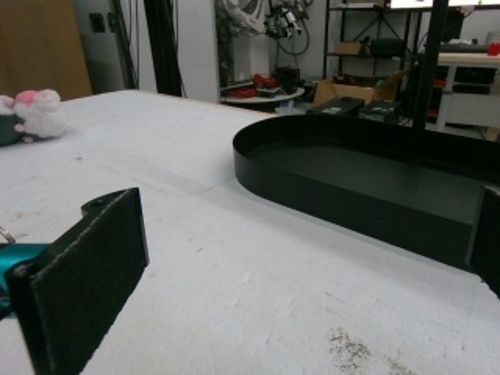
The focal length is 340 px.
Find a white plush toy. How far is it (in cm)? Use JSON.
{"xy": [36, 107], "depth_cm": 38.3}
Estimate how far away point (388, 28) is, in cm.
297.3
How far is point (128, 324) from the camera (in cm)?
16.4
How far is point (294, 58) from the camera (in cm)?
360.3
